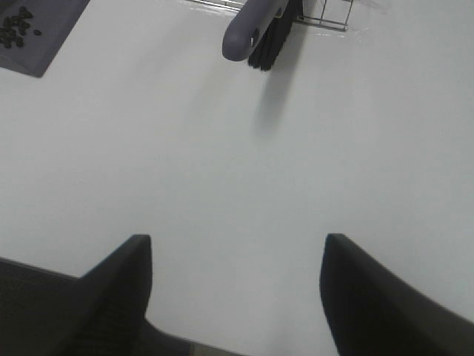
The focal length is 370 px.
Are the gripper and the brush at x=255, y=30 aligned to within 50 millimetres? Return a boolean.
False

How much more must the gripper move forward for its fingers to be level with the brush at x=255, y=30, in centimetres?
About 25.0 centimetres

